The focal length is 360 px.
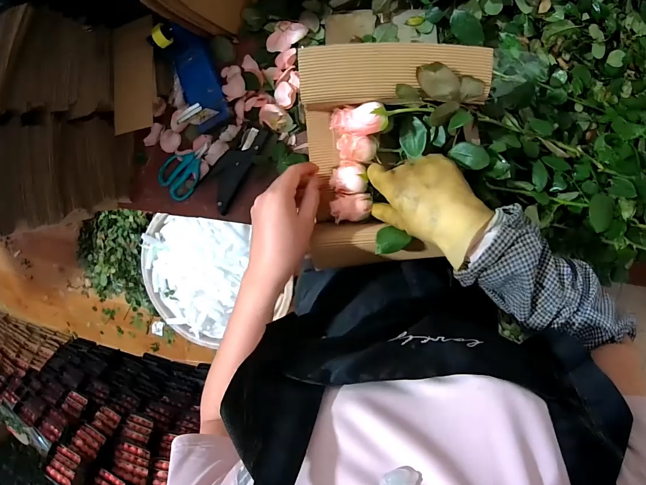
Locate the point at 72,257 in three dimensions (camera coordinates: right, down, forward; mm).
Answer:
(-1445, 61, 1654)

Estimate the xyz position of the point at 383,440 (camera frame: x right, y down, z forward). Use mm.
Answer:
(34, 126, 199)

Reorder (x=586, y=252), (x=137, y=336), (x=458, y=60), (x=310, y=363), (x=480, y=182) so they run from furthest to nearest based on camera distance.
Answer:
(x=137, y=336) → (x=586, y=252) → (x=480, y=182) → (x=458, y=60) → (x=310, y=363)

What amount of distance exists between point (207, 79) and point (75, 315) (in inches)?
75.13

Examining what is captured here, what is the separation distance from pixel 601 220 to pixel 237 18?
655mm

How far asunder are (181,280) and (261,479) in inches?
42.16

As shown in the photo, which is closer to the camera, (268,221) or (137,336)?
(268,221)

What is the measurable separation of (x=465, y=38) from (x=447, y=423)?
494 mm

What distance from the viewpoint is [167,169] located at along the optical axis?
58.7cm

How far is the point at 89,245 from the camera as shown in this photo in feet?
5.13

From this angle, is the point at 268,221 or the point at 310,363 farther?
the point at 268,221

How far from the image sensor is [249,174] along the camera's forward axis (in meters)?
0.57

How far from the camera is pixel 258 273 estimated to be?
37.0cm

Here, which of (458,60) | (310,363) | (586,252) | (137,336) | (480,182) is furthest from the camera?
(137,336)

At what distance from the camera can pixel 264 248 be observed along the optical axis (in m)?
0.37

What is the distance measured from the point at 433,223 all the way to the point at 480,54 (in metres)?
0.20

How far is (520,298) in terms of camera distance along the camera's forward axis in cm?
30.6

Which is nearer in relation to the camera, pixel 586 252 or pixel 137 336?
pixel 586 252

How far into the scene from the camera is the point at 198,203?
1.958 ft

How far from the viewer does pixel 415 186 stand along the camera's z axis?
0.34m

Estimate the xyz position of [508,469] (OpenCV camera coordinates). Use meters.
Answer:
(0.107, 0.139, 0.160)

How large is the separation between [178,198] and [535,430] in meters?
0.61

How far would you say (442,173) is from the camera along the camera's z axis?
34.2 centimetres
